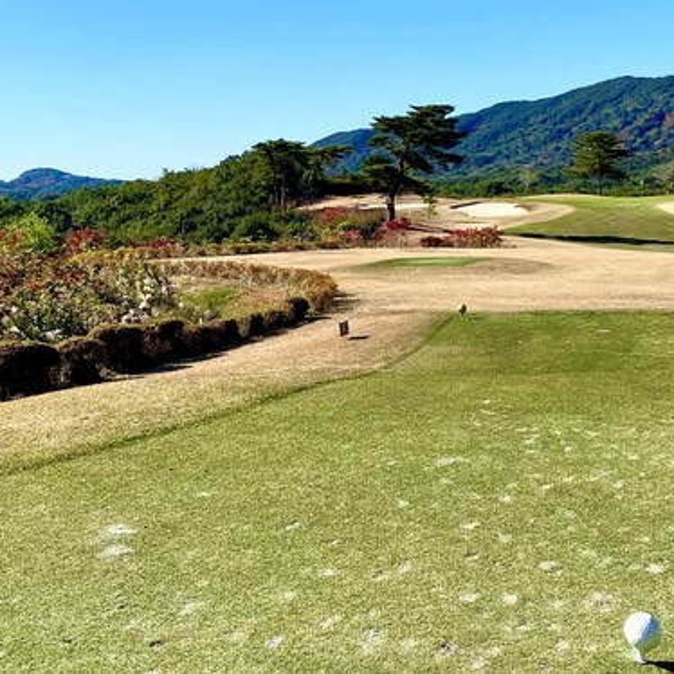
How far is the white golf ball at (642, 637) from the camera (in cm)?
477.7
